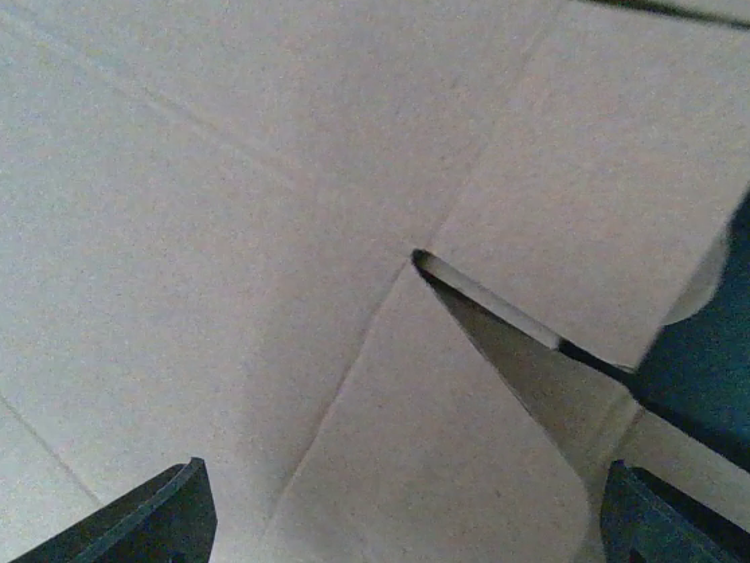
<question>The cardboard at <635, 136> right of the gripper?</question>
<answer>yes</answer>
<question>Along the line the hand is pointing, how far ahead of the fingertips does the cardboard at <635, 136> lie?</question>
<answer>Something like 19 mm.</answer>
